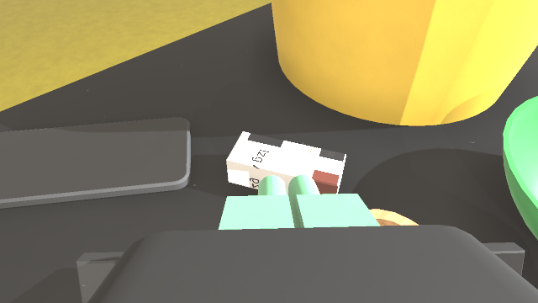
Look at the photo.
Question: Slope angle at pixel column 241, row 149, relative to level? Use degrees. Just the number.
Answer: 0

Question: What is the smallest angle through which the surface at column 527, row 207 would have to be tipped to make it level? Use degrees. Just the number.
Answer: 67

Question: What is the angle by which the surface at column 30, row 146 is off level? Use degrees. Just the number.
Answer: 0

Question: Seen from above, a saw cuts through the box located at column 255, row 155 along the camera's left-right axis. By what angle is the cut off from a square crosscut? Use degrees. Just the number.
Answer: 72

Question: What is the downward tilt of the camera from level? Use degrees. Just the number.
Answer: 44

